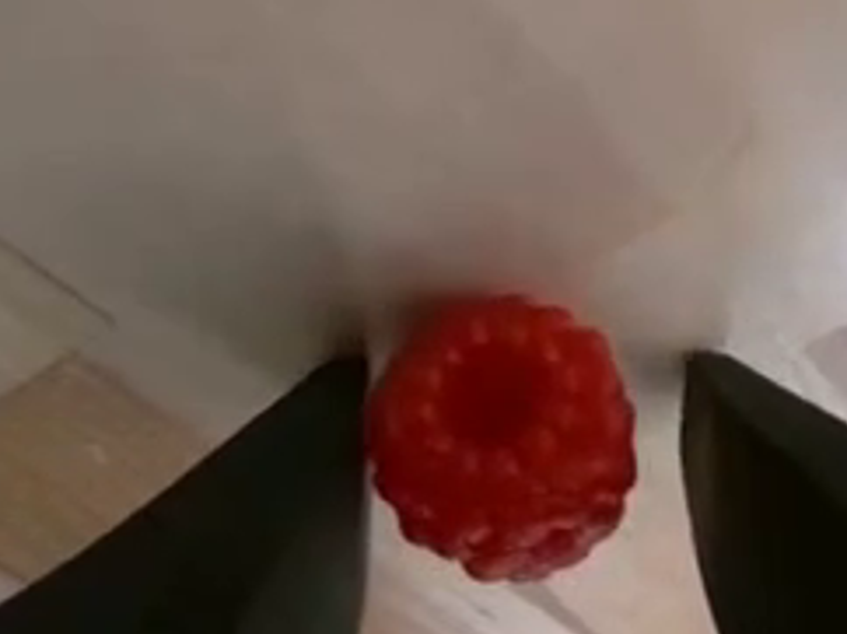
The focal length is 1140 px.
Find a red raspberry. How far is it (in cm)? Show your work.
Location: (498, 436)
Opposite edges: (500, 295), (500, 583)
Span in the image = 583 - 295 = 288 px
Physical span ≈ 2.6 cm
Distance from the camera = focal length × physical span / span in the image = 1140 × 2.6 / 288 = 10.3 cm
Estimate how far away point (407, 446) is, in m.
0.098
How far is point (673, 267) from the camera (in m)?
0.100
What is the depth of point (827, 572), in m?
0.074
